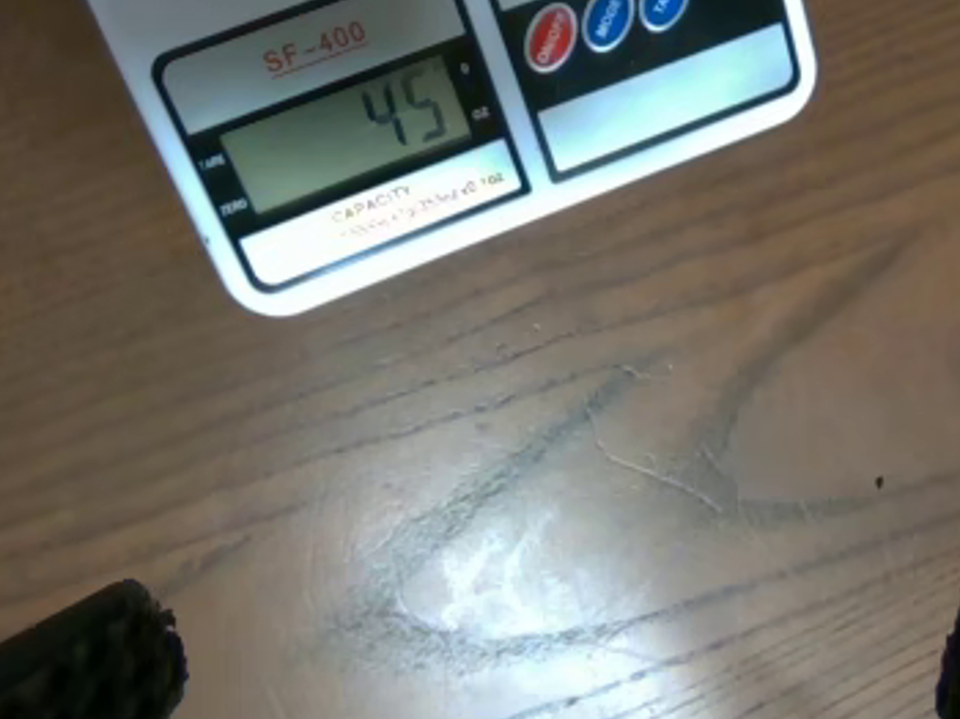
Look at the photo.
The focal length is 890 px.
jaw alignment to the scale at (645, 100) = right 1 inch / up 1 inch
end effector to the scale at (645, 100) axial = 6 inches
